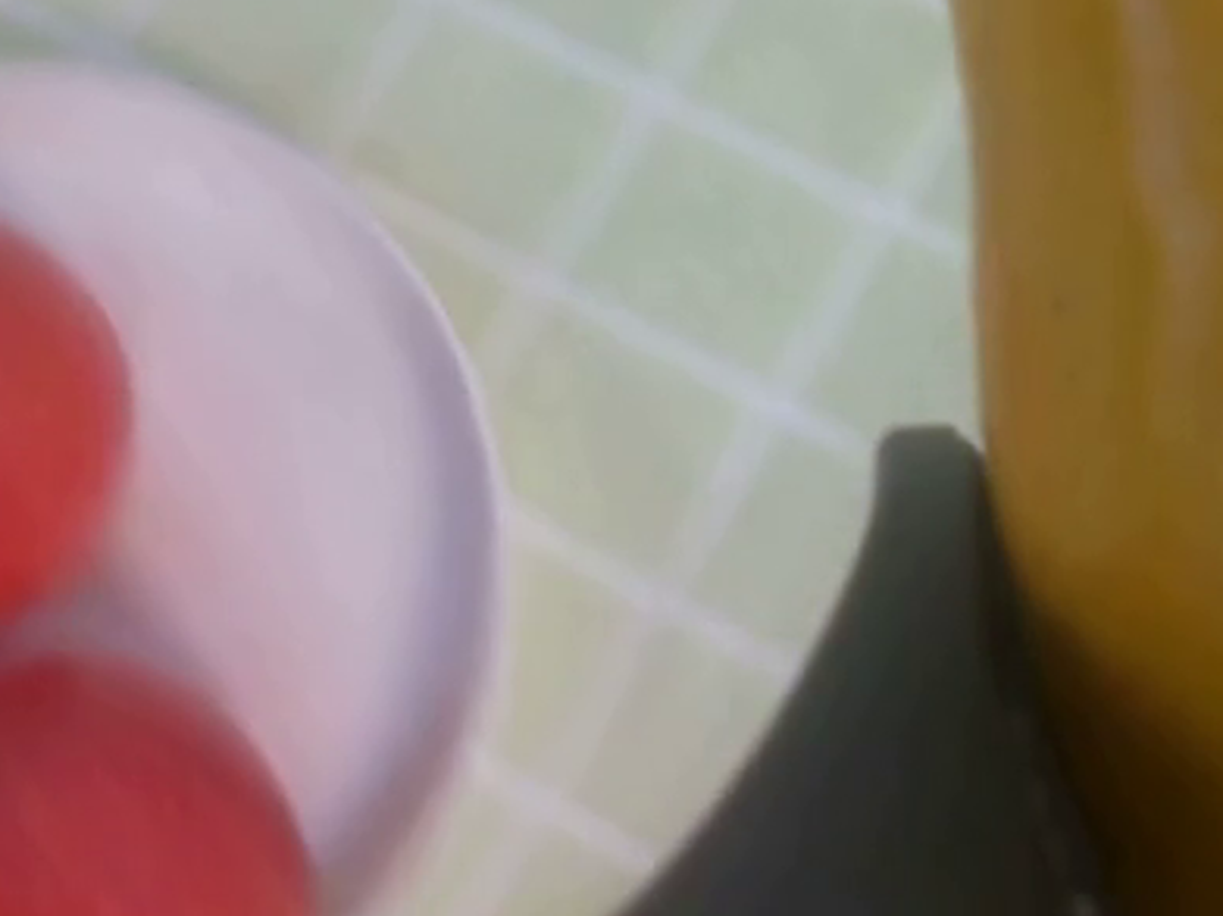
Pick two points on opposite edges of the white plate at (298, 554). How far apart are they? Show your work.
True size ≈ 17.1 cm
Opposite edges: (36, 67), (406, 843)
Apparent size = √((406 - 36)² + (843 - 67)²) = 860 px
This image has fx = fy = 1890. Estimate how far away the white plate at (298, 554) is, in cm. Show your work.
Distance = focal length · true size / apparent size = 1890 · 17.1 / 860 = 37.6 cm
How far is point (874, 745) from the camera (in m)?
0.09
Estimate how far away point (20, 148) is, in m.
0.38
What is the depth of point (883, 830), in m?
0.08
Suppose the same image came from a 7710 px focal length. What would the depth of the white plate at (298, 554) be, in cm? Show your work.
Distance = focal length · true size / apparent size = 7710 · 17.1 / 860 = 153.3 cm
